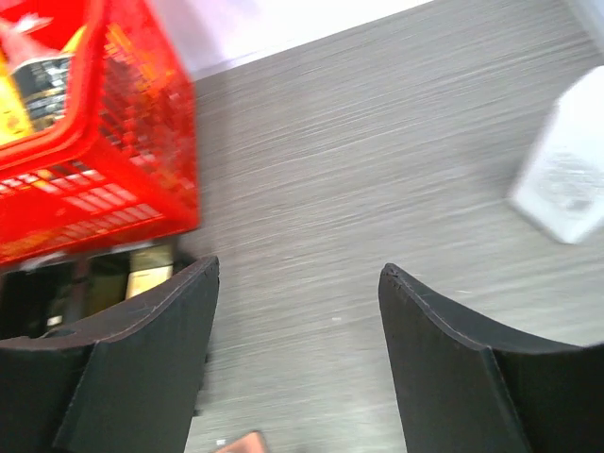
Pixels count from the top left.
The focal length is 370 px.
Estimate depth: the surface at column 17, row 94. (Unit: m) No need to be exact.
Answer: 0.33
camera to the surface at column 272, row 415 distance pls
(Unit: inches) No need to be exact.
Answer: 15
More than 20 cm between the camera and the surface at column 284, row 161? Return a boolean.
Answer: True
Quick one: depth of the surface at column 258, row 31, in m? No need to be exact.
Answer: 0.56
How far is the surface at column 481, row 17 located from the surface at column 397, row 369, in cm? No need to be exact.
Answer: 54
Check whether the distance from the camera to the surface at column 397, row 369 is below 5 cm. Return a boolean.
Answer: False
